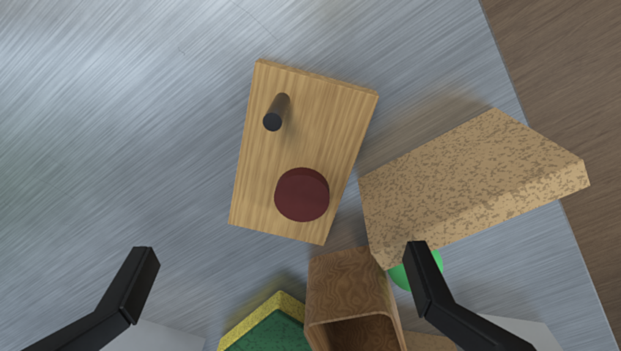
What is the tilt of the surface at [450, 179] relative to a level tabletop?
90°

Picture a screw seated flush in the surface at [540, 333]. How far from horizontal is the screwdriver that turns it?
0°

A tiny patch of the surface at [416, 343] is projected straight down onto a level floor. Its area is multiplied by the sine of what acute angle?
0°

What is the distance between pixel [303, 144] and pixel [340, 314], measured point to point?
11 cm

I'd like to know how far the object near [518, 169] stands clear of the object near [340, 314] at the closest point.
5 cm

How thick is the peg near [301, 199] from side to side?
4 cm

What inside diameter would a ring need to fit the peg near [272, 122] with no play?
1 cm

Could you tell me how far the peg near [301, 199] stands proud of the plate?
1 cm

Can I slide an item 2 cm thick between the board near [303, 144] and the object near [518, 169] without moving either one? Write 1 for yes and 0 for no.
0

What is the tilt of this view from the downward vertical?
29°

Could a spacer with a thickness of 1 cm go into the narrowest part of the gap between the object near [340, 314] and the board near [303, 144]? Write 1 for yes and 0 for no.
1

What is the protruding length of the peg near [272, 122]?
4 cm

